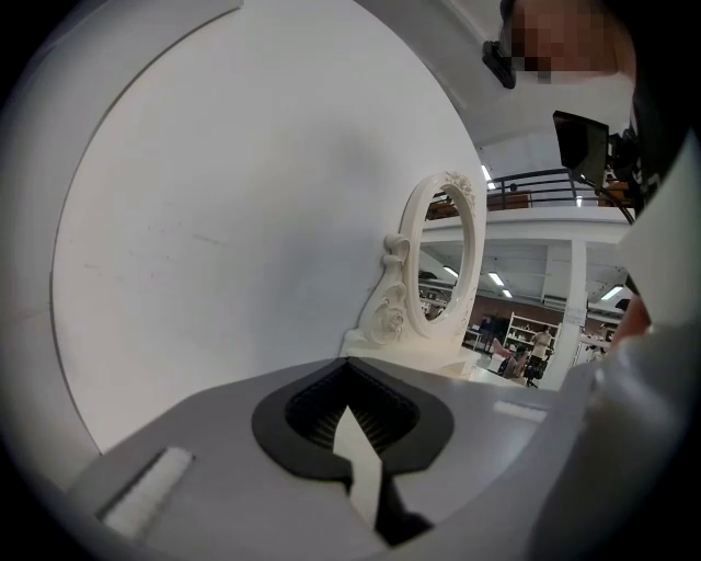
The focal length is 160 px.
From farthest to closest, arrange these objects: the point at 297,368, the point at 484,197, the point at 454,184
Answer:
the point at 484,197 → the point at 454,184 → the point at 297,368

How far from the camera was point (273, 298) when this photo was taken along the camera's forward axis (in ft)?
1.103

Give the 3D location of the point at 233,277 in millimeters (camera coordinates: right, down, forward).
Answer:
(-224, 0, 294)

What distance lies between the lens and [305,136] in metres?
0.316

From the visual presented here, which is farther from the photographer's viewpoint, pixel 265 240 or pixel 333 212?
pixel 333 212

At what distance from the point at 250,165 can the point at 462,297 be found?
36.27 inches

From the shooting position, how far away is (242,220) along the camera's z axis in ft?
0.946

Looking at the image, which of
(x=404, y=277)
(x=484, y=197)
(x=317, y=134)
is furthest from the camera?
(x=484, y=197)

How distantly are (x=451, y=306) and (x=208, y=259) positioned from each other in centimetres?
89.0

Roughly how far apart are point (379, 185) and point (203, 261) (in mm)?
470

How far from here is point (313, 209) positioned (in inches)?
14.02

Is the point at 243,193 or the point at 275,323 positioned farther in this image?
the point at 275,323

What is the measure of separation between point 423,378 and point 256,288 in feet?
1.089

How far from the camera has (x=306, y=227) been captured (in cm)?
35.3

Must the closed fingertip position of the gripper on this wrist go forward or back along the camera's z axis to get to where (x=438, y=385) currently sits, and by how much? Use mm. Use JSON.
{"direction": "back", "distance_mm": 41}

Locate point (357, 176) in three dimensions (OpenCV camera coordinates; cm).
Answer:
(3.0, -26.7, 39.7)

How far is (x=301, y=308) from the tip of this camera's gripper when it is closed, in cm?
28.3

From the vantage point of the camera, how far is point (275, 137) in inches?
11.26

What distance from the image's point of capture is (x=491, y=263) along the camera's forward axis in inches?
133.67

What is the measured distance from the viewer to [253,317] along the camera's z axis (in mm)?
319

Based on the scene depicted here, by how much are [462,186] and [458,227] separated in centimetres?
283.5

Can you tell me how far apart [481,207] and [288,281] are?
1173 millimetres

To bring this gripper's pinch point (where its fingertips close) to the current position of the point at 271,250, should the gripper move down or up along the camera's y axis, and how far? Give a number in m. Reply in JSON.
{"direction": "up", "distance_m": 0.111}

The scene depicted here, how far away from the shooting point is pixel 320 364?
0.097 m

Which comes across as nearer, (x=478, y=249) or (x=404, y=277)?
(x=404, y=277)

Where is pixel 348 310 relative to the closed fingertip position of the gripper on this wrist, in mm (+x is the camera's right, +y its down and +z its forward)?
(-2, 33, 323)

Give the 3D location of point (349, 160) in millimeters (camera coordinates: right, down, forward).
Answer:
(9, -307, 380)
